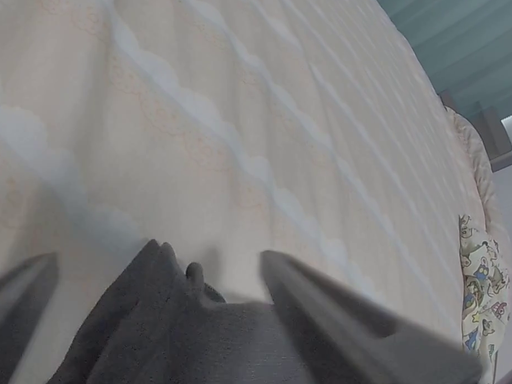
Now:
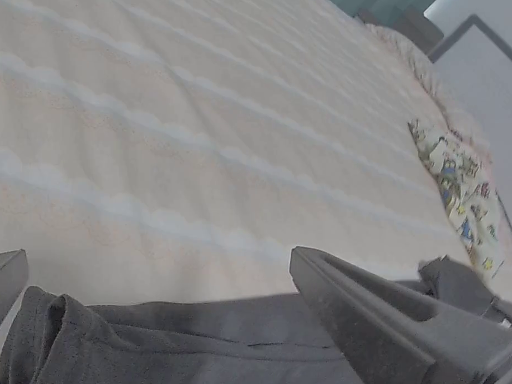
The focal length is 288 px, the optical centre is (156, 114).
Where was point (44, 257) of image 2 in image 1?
[180, 192]
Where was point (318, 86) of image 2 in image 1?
[407, 142]
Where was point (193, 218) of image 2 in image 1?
[308, 211]
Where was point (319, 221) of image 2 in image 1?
[388, 264]
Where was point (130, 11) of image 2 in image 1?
out of view
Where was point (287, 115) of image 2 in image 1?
[384, 154]
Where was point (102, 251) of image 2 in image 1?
[234, 207]
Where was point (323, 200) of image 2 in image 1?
[394, 247]
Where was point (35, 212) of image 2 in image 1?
[183, 139]
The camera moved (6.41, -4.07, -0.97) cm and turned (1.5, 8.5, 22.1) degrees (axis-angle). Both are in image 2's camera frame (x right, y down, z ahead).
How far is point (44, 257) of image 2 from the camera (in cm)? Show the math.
In image 1: (180, 192)
Lens distortion: too large to triangulate
Depth by eye ≈ 13.6 cm
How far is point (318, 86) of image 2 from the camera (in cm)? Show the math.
In image 1: (407, 142)
Lens distortion: too large to triangulate
Depth by eye ≈ 42.1 cm
